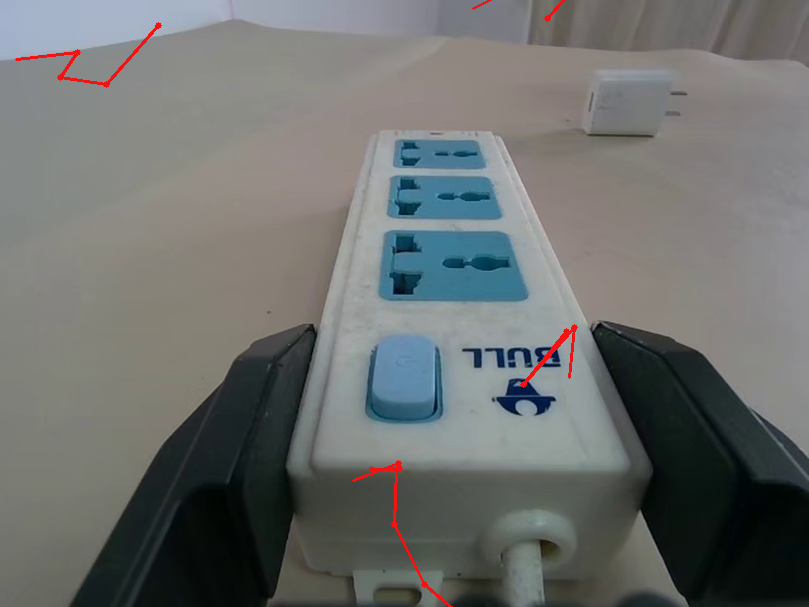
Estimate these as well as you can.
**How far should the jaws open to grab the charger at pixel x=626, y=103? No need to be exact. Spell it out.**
forty-eight millimetres

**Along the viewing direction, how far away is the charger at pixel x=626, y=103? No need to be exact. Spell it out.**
three hundred one millimetres

